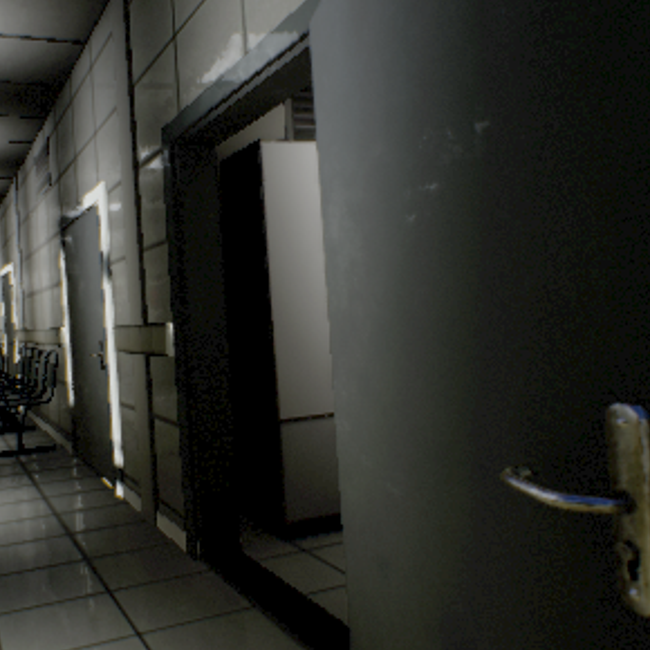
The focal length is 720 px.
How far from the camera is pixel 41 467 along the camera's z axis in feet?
19.6

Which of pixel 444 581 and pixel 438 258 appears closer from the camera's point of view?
pixel 438 258

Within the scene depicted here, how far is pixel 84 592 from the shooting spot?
317 centimetres

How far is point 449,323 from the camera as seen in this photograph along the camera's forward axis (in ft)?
4.24

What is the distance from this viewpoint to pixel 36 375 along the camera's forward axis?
7806 mm

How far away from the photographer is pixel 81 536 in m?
3.99

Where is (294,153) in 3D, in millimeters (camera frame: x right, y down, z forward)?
(-180, -925, 3831)

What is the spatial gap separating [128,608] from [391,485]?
185 centimetres

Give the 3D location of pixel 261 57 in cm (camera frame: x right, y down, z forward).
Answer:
(-24, -97, 256)

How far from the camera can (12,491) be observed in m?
5.11

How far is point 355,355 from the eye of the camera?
1869 mm

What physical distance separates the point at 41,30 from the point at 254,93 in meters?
2.89

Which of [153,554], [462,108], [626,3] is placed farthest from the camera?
[153,554]

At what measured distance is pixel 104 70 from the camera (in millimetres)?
4695

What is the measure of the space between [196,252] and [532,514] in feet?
8.82

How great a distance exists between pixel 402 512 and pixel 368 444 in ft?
0.79

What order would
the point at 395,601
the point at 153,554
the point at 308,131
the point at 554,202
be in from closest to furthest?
the point at 554,202 < the point at 395,601 < the point at 153,554 < the point at 308,131

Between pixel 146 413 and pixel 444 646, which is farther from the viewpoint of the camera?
pixel 146 413

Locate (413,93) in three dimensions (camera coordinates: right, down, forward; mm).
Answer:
(159, -439, 1369)

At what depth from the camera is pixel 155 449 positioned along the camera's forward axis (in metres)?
4.15

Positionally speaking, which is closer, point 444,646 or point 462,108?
point 462,108

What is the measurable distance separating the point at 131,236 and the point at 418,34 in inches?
126

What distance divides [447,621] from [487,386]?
52 cm
